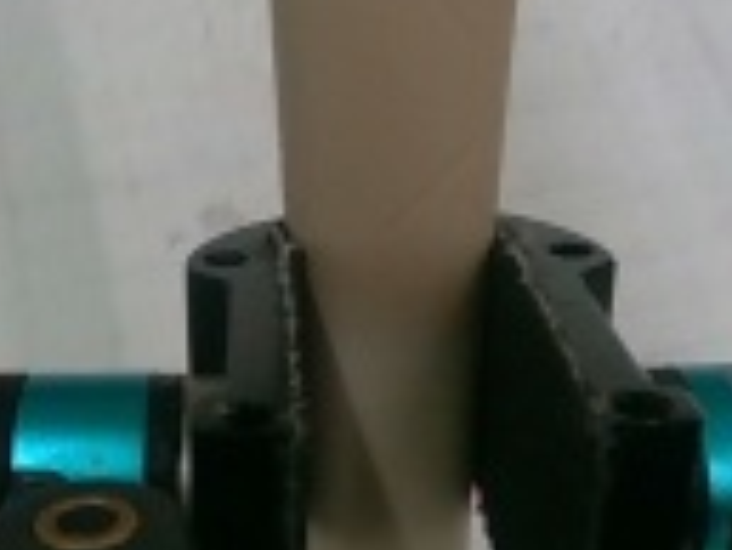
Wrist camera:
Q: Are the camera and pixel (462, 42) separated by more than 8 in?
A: no
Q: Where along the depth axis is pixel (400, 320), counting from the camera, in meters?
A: 0.091 m
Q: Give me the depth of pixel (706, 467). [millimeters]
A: 79 mm
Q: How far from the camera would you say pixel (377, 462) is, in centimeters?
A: 9.9 cm
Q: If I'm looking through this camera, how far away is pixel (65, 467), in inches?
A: 3.1 in
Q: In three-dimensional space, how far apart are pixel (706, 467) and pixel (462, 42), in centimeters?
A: 3.1 cm
